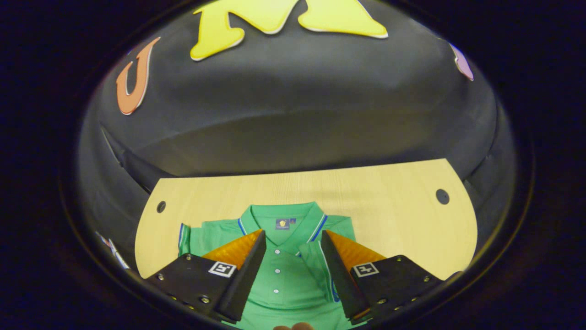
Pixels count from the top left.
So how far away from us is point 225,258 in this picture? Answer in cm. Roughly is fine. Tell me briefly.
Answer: Measured from the camera, point 225,258 is 8 cm away.
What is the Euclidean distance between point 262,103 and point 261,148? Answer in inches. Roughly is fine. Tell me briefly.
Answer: Going straight from point 262,103 to point 261,148 covers 5 in.
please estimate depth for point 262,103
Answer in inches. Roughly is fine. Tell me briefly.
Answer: Point 262,103 has a depth from the camera of 9 in.
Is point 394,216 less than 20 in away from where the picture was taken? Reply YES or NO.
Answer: YES
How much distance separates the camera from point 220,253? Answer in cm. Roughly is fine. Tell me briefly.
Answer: In camera coordinates, point 220,253 has a depth of 8 cm.
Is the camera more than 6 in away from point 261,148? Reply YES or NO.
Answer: YES
